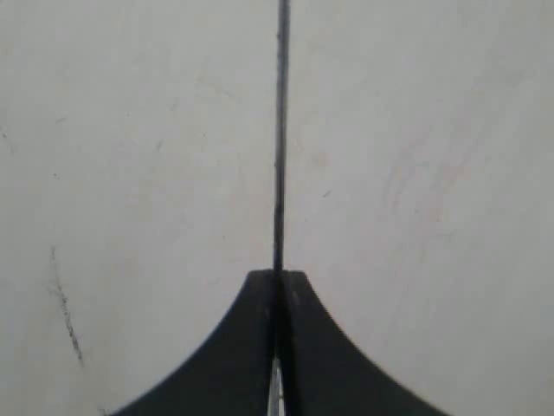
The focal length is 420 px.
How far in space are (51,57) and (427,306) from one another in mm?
216

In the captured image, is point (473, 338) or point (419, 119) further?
point (473, 338)

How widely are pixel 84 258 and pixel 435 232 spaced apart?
0.174m

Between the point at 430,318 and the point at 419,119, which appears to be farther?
the point at 430,318

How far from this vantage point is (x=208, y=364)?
2.83 inches

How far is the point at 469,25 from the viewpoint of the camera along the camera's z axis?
0.632 ft

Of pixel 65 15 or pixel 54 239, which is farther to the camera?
pixel 54 239

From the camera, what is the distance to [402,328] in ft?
0.734

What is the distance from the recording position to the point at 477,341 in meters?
0.226

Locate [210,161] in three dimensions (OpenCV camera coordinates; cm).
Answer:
(-3.1, -1.3, 20.3)

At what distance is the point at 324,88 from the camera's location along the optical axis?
0.197m

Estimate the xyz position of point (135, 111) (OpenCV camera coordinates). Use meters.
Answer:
(-0.064, -0.036, 0.197)

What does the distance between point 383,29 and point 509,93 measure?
0.218 ft

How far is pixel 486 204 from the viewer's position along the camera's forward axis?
8.29 inches

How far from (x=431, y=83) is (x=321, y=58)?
52mm

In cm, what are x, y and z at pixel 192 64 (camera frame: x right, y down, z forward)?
(-3.7, -5.6, 19.3)

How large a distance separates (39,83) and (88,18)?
0.037 metres

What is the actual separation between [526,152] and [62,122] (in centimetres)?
21.8

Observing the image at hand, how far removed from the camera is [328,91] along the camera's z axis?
19.7 cm

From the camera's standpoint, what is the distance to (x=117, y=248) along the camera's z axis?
8.30 inches

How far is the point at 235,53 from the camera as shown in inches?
7.59
